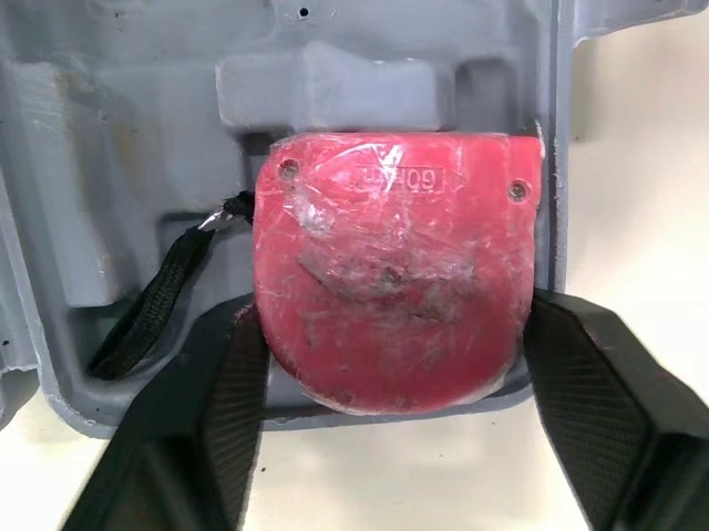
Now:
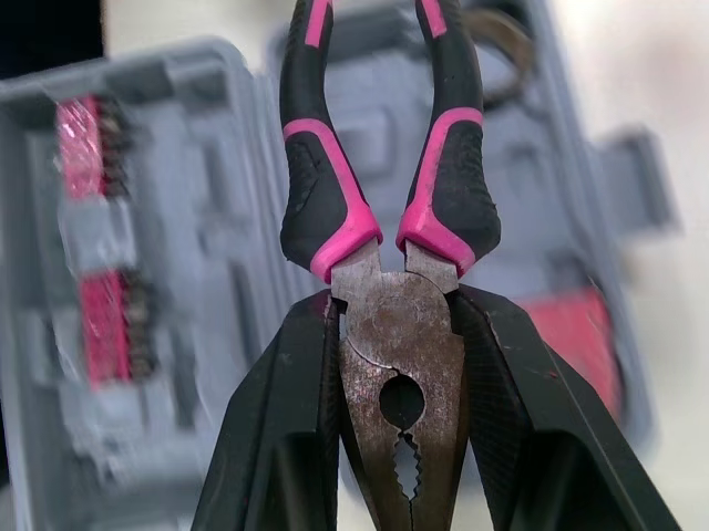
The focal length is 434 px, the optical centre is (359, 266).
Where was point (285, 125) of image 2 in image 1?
moved
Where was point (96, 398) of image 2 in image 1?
out of view
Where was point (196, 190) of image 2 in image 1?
out of view
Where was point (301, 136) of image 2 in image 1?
moved
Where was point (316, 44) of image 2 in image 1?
out of view
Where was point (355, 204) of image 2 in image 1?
moved
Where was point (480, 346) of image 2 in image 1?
on the gripper
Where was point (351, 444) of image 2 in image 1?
on the gripper
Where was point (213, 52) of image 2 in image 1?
out of view
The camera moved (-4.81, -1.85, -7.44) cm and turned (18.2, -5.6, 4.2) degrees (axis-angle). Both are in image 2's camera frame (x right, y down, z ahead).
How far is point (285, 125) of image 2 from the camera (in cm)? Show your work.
In image 1: it moved, so can't triangulate
Depth by eye ≈ 9.9 cm
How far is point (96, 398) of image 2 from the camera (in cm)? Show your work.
In image 1: out of view, so can't triangulate
Depth by eye ≈ 17.5 cm
